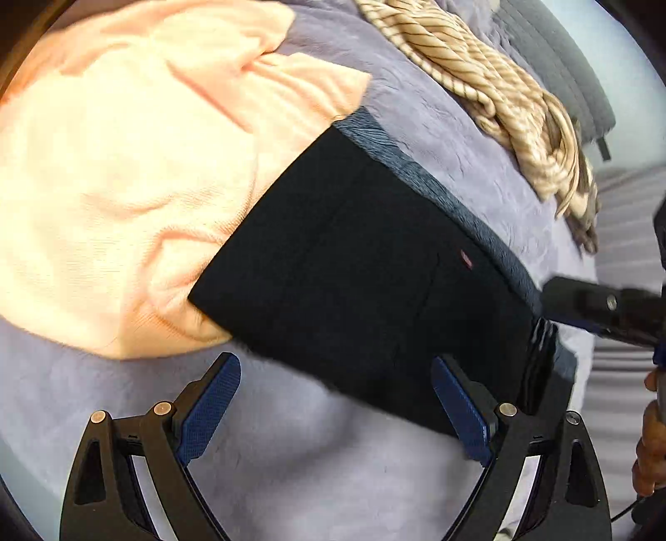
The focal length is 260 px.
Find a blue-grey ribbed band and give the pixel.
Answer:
[437, 183]

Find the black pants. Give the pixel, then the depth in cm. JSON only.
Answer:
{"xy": [357, 266], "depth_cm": 15.7}

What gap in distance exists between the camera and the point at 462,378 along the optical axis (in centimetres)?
8.5

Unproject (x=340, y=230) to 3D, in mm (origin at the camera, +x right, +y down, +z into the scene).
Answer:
(4, -31, 154)

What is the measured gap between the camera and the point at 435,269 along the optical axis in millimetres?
189

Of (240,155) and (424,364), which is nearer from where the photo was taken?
(240,155)

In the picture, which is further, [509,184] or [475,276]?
[509,184]

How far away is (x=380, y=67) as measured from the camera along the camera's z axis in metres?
0.196

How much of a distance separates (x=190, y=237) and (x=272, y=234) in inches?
1.75

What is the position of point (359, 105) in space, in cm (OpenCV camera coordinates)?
(2.2, -14.8, 17.8)

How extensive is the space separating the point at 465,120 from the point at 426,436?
1.211ft

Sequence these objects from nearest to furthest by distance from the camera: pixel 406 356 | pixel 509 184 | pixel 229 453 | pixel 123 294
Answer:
1. pixel 123 294
2. pixel 229 453
3. pixel 406 356
4. pixel 509 184

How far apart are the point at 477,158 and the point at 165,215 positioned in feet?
1.053

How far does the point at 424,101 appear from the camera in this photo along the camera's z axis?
8.70 inches

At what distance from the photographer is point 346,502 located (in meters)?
0.138

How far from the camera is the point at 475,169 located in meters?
0.246

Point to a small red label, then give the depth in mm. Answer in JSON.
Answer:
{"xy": [465, 258], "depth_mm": 209}

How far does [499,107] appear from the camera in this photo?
263 millimetres

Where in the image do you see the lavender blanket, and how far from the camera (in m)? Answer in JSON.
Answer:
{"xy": [291, 449], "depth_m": 0.129}

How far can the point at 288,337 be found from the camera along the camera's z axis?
0.132 m

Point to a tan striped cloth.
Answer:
(499,91)

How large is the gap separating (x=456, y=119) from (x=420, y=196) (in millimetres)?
165

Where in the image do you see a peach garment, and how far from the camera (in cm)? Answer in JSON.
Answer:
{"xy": [124, 187], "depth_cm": 8.8}
